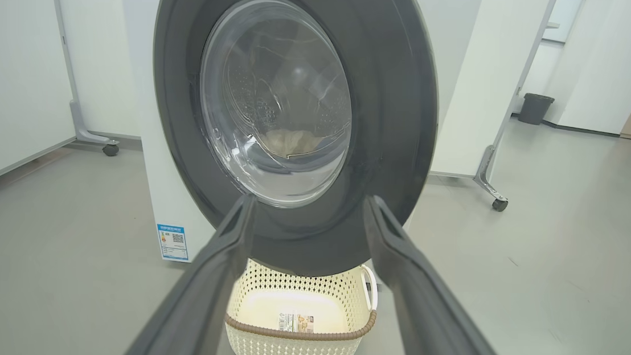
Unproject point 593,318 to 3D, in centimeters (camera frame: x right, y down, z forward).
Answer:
(72.9, 37.2, 72.6)

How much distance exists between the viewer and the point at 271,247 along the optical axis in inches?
17.10

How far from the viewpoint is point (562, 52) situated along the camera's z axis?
289.0 centimetres

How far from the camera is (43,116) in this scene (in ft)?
3.393

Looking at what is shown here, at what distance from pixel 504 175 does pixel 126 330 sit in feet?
5.843

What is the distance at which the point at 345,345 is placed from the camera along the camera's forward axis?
47.7 cm

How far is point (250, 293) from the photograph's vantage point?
0.654 metres

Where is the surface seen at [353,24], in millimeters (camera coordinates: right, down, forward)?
(36, -146, 257)

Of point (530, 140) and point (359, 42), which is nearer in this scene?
point (359, 42)

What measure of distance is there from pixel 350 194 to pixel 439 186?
115.5 cm

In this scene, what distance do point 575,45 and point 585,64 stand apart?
250 mm

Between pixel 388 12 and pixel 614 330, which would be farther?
pixel 614 330

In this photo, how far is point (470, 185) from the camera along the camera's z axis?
139.8 cm

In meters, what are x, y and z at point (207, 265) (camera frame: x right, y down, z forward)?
(-0.030, 0.025, 0.078)

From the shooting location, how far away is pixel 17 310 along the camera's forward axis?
0.562m

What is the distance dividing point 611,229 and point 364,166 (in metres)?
1.481

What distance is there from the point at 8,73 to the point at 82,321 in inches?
35.80

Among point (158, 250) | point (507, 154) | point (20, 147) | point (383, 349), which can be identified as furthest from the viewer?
point (507, 154)

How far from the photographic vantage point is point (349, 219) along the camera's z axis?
339mm

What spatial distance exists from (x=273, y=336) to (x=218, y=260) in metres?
0.432

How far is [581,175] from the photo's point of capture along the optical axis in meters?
1.688

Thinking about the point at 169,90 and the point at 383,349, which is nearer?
the point at 169,90

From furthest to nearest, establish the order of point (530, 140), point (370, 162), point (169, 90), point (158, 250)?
point (530, 140) → point (158, 250) → point (169, 90) → point (370, 162)
